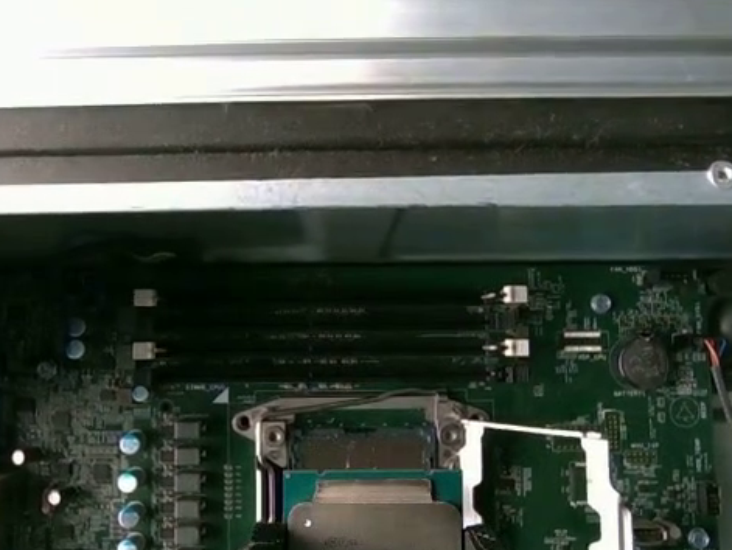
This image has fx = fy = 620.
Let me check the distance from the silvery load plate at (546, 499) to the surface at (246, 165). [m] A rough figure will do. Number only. 0.20
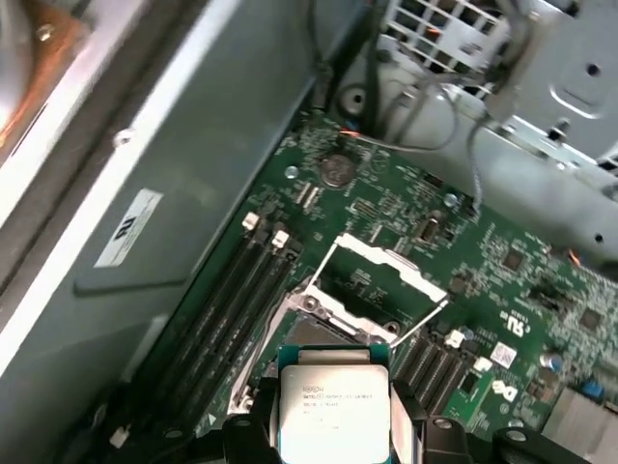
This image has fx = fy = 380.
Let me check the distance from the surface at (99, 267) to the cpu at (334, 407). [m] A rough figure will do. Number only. 0.10
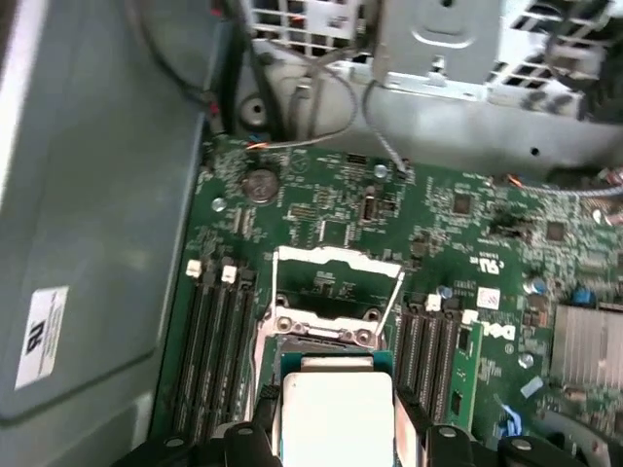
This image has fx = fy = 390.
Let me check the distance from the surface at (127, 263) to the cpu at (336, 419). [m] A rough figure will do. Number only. 0.11
